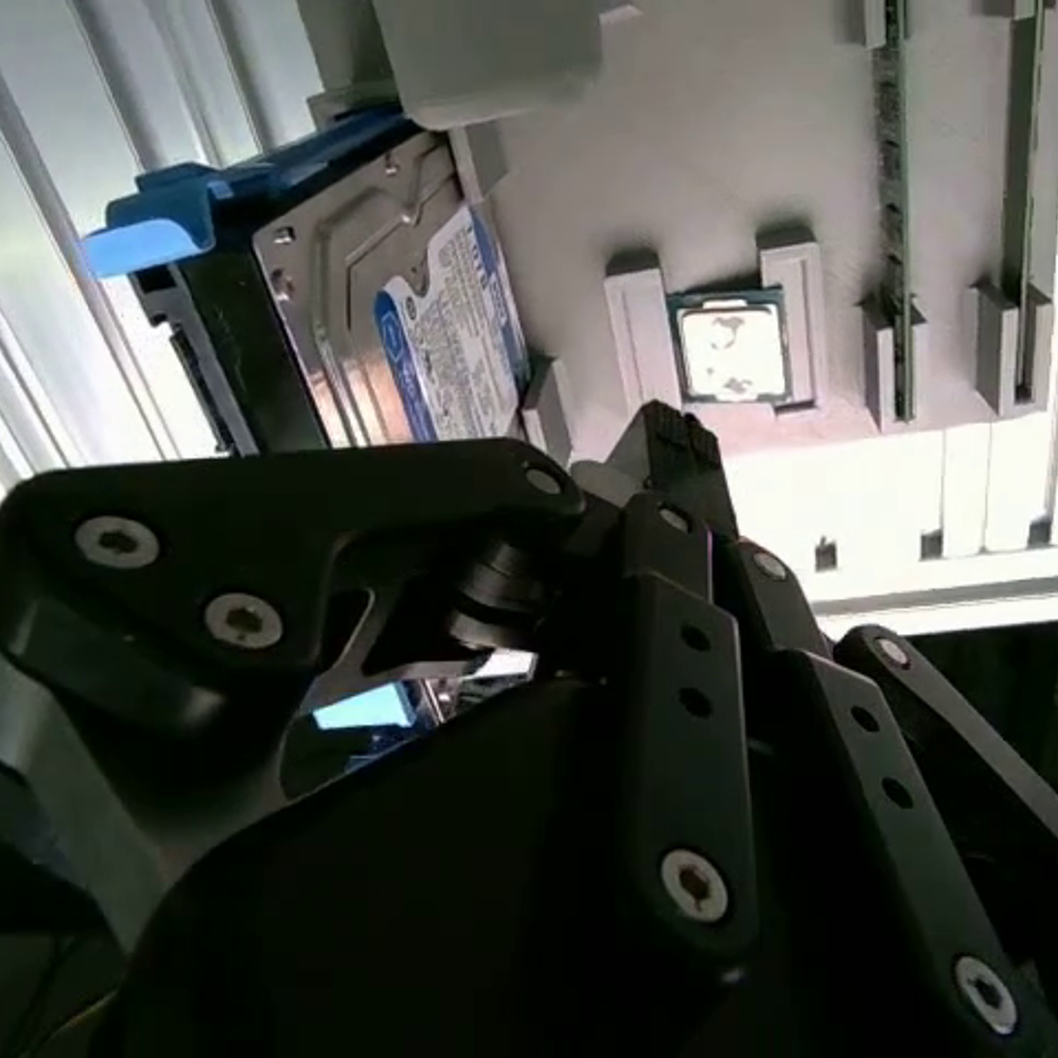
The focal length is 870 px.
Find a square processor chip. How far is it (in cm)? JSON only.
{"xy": [728, 351], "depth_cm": 27.9}
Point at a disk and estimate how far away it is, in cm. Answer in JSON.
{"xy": [446, 311], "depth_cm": 20.7}
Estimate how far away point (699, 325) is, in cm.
27.7
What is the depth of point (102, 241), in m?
0.118
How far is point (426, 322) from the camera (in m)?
0.192
